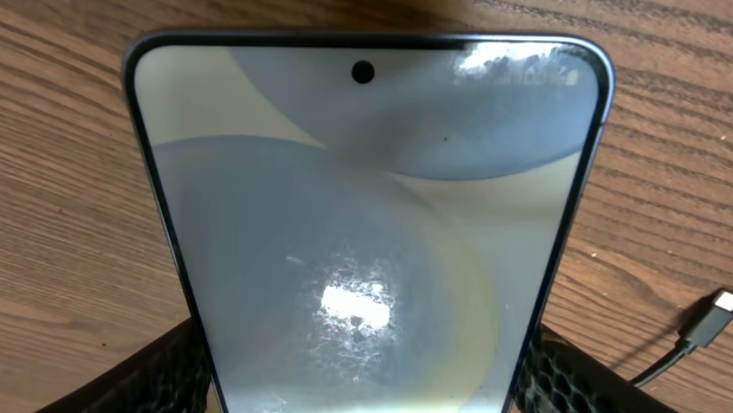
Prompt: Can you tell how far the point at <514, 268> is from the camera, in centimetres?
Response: 7

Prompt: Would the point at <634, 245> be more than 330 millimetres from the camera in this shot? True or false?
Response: False

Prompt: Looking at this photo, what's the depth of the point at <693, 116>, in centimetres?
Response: 12

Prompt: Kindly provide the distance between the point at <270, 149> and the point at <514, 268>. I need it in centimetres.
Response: 5

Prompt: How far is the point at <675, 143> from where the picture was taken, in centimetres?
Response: 13

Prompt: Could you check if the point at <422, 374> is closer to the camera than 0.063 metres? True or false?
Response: False

